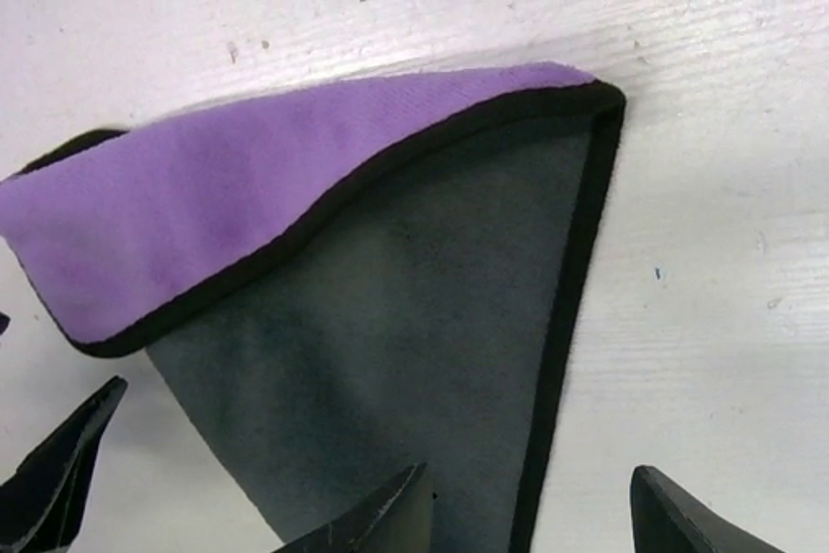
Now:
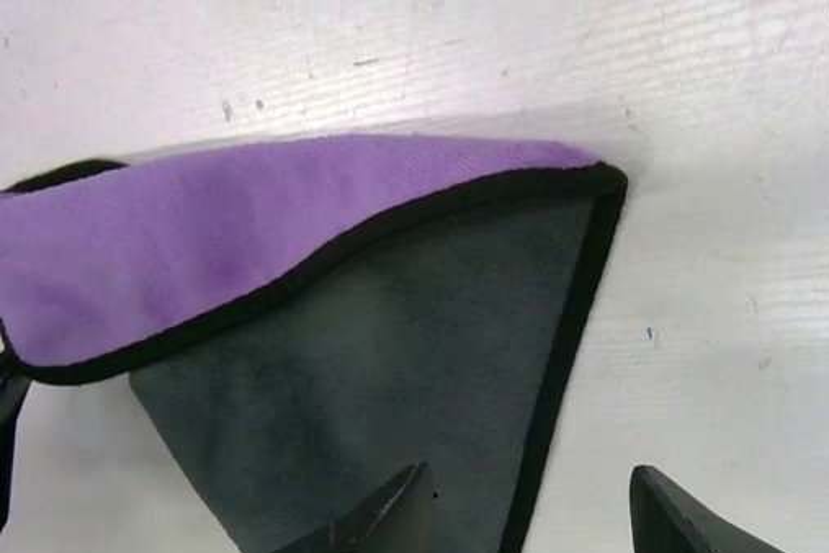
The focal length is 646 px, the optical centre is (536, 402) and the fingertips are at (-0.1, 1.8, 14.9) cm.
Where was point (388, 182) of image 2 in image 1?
[383, 122]
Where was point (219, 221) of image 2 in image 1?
[219, 182]
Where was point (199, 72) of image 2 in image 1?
[204, 13]
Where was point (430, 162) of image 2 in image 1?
[425, 96]
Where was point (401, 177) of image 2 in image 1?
[396, 115]
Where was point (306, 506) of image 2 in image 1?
[321, 465]
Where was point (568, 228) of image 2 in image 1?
[568, 156]
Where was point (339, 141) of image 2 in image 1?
[330, 88]
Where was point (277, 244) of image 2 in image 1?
[276, 201]
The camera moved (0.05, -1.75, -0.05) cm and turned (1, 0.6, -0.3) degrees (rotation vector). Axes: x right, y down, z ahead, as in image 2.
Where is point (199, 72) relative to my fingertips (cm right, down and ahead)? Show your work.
Match in image 1: (204, 13)
Lens distortion: small
Without the rotation = (204, 13) rotated by (-1, -0.6, 0.3) degrees = (201, 24)
Parallax in y = 24 - 72 = -48 px
Pixels from centre = 24 - 402 = -378 px
Depth = (focal length × move down - pixels from centre × move ahead) / parallax = (646 × (-1.75) - (-378) × (-0.05)) / (-48) = (-1130.5 - 18.9) / (-48) = -1149.4 / (-48) = 23.9 cm
Right of the camera ≈ -12.6 cm
Down from the camera ≈ -12.4 cm
From the fingertips = (right, down, depth) - fingertips = (-12.6, -12.4, 23.9) - (-0.1, 1.8, 14.9) = (-12.5, -14.2, 9.0) cm
Would closing now pinch that exact spot? no
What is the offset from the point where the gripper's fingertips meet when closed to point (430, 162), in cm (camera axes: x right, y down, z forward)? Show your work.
Match in image 1: (425, 96)
Lens distortion: small
Without the rotation = (425, 96) rotated by (-1, -0.6, 0.3) degrees = (421, 109)
Parallax in y = 109 - 162 = -53 px
Pixels from centre = 109 - 402 = -293 px
Depth = (focal length × move down - pixels from centre × move ahead) / parallax = (646 × (-1.75) - (-293) × (-0.05)) / (-53) = (-1130.5 - 14.65) / (-53) = -1145.15 / (-53) = 21.6 cm
Right of the camera = (x - centre x) × depth / focal length = (430 - 536) × 21.6 / 646 = -3.5 cm
Down from the camera = (y - centre y) × depth / focal length = (162 - 402) × 21.6 / 646 = -8.0 cm
From the fingertips = (right, down, depth) - fingertips = (-3.5, -8.0, 21.6) - (-0.1, 1.8, 14.9) = (-3.4, -9.8, 6.7) cm
Would closing now pinch that exact spot? no
